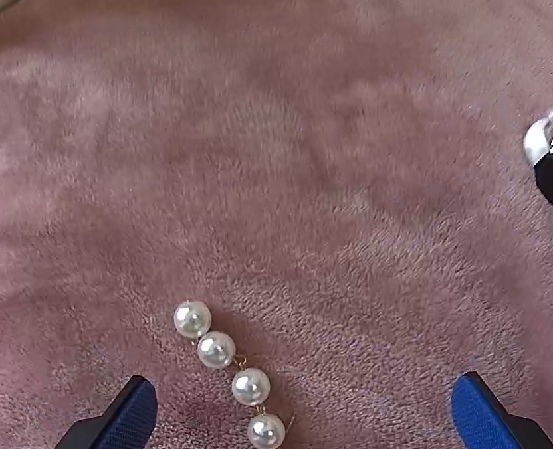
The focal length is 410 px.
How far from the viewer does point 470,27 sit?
0.494ft

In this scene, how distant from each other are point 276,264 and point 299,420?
50 mm

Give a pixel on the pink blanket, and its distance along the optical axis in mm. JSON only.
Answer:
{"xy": [296, 110], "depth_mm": 140}

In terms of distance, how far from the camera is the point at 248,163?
5.34 inches

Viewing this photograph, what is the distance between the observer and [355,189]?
0.437 feet

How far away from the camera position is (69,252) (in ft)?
0.423

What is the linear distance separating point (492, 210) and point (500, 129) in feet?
0.113

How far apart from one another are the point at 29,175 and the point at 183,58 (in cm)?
7.4

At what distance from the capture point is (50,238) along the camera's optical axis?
0.130 metres

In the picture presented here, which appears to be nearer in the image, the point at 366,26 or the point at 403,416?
the point at 403,416

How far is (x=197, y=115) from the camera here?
0.461ft

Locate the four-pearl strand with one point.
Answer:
(250, 387)

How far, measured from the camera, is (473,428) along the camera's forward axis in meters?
0.090

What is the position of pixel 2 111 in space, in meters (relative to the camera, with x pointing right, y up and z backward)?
(-0.121, 0.053, -0.146)

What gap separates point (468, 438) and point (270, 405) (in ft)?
0.199

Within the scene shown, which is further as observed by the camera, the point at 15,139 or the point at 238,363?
the point at 15,139

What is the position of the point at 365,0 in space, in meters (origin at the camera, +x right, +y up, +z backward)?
(0.036, 0.097, -0.154)

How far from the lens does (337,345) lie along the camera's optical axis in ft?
0.398
